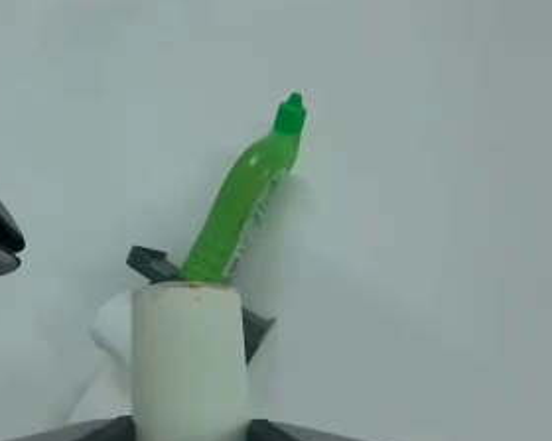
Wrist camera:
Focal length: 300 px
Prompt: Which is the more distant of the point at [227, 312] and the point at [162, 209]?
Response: point at [162, 209]

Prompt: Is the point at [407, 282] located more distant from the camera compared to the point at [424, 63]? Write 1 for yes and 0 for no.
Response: 0

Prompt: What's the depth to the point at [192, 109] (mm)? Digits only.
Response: 418

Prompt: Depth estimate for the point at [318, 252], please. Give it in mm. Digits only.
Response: 363

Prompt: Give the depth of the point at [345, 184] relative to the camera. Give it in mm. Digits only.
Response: 377

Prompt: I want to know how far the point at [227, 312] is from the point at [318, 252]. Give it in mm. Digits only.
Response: 267

